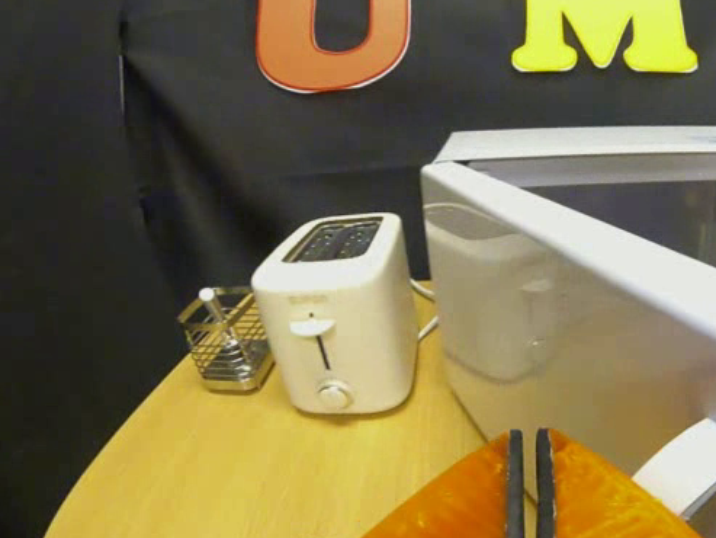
I want to know how far the white toaster @ x=334, y=313 is from the camera. A rough figure will do. Reply in plain English. -> 15 inches or so.
How far apart, point to point, are the white toaster @ x=334, y=313 and pixel x=265, y=442? A rough figure will do. Reply in plain English. -> 6 inches or so.
Need to know the nearer one: pixel x=265, y=442 or the white handle @ x=694, y=466. Reply in plain English. -> The white handle @ x=694, y=466 is nearer the lens.
Is it the case that pixel x=491, y=0 is closer to the camera than pixel x=411, y=333? (yes/no) -> No.
How far off is pixel x=696, y=207 from whoever took this picture? A rough figure will do. Reply in plain English. -> Approximately 16 inches.
Depth ordering question: pixel x=372, y=432 in front of pixel x=578, y=391 relative to the camera? (yes/no) -> No.
At what distance from the camera does pixel x=231, y=141 appear? A rough figure will do. Reply in plain English. -> Its depth is about 30 inches.
